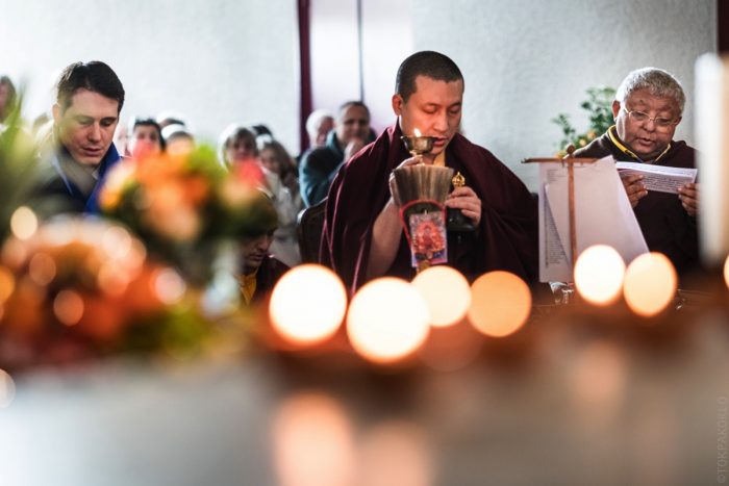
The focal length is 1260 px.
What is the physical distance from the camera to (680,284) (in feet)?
10.2

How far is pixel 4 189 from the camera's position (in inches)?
52.0

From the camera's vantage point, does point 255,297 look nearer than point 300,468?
No

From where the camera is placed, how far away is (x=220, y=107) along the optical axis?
10.3 m

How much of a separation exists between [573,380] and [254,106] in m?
9.15

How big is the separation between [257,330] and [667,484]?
0.96m

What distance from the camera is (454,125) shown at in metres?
3.03

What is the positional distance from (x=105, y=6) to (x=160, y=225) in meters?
9.17

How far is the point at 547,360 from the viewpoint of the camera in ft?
4.61

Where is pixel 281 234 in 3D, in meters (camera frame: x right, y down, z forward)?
(-0.37, -0.04, 5.57)

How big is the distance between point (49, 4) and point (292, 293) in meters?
8.94

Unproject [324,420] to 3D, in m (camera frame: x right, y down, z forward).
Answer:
(-0.03, 0.15, 1.09)

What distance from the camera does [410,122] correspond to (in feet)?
9.93

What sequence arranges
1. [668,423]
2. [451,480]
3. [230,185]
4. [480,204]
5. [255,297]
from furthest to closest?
1. [255,297]
2. [480,204]
3. [230,185]
4. [668,423]
5. [451,480]

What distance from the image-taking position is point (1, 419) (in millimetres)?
1095

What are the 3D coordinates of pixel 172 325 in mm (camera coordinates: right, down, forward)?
(-195, 84, 1281)

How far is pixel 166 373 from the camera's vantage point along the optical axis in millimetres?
1254

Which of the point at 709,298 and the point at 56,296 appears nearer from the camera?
the point at 56,296

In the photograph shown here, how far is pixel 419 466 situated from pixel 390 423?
0.17 m

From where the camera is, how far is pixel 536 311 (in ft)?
7.72

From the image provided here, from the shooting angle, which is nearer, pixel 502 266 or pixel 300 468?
pixel 300 468

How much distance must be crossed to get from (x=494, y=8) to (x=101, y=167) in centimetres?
476

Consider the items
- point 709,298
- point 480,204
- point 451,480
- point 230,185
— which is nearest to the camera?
point 451,480
